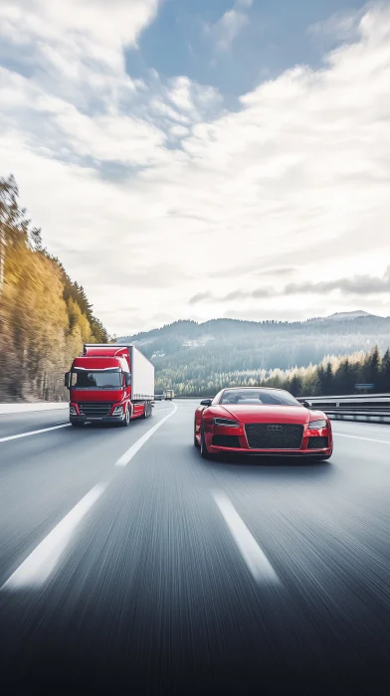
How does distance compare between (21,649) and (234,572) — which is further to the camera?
(234,572)

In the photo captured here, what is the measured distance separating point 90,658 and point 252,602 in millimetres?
1124

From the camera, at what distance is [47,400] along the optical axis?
7425cm

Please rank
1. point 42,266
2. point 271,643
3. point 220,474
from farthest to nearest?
point 42,266 > point 220,474 > point 271,643

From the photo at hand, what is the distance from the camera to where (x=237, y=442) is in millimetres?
9734

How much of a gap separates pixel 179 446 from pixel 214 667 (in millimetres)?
10997

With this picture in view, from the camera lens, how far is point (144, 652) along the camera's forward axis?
2.86 meters

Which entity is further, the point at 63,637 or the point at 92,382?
the point at 92,382

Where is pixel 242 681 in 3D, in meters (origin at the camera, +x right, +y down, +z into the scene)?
(0.20, 1.39, 2.58)

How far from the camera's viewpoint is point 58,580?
3965 mm

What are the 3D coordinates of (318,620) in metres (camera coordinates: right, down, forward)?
(0.66, 1.45, 3.29)

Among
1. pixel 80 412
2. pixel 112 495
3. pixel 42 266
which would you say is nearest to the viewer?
pixel 112 495

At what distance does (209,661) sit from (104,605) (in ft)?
3.06

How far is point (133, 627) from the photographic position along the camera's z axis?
3.16 metres

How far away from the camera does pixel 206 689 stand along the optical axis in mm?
2516

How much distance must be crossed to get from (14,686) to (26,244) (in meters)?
58.3

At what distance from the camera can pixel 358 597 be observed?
145 inches

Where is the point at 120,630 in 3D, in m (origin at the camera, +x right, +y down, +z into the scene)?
(-0.37, 1.43, 3.12)

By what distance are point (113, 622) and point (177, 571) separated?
40.0 inches

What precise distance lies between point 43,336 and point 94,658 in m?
66.7

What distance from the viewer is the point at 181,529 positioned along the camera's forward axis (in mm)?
5508

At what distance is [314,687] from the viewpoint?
2535 mm

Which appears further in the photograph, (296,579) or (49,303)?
(49,303)
